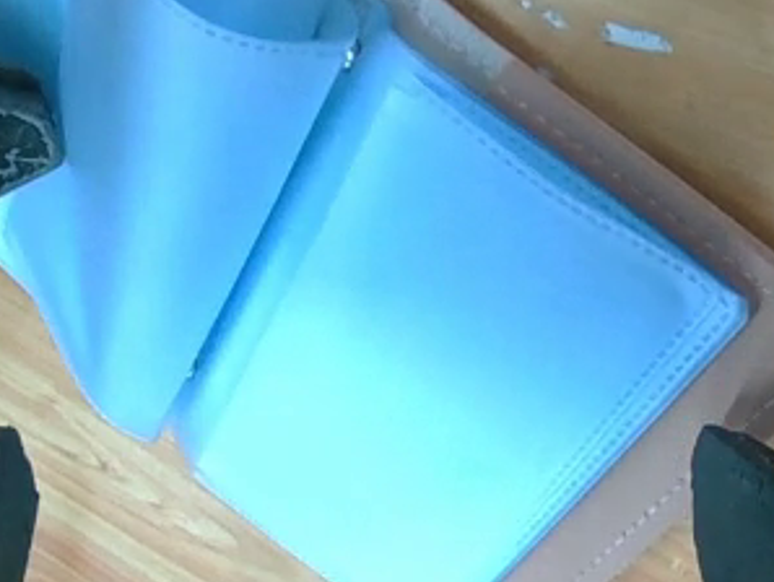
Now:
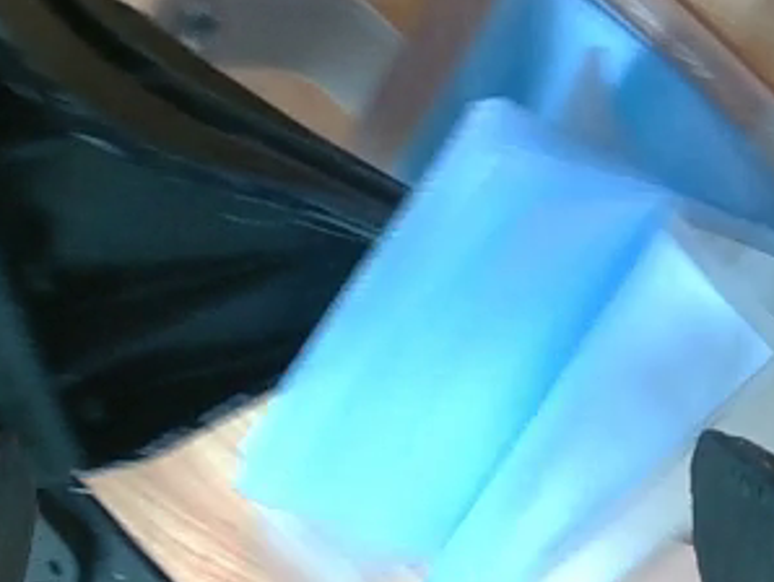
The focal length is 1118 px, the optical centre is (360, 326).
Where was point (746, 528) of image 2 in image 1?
on the gripper
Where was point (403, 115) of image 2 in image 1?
out of view
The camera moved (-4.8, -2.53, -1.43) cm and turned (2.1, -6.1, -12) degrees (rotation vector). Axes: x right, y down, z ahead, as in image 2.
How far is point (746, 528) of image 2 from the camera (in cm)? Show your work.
In image 1: it moves with the camera, so can't triangulate
Estimated depth: about 12.6 cm
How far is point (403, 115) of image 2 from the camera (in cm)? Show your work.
In image 1: out of view, so can't triangulate
Estimated depth: about 22.0 cm
